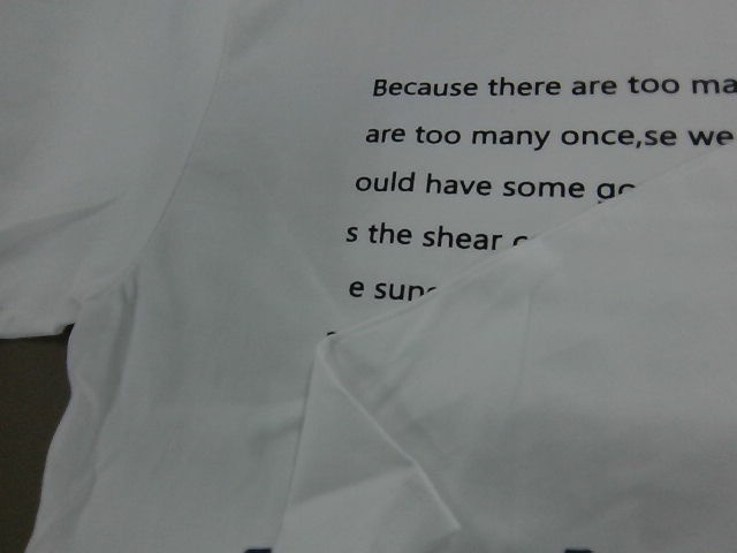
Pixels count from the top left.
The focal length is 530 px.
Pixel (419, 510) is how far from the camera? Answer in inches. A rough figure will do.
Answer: 7
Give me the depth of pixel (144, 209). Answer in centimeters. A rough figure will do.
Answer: 24
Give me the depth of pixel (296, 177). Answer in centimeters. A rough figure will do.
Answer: 23
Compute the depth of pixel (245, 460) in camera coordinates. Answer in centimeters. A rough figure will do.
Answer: 20
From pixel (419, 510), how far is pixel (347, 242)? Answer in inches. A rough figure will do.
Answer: 4
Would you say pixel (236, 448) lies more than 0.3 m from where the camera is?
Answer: no
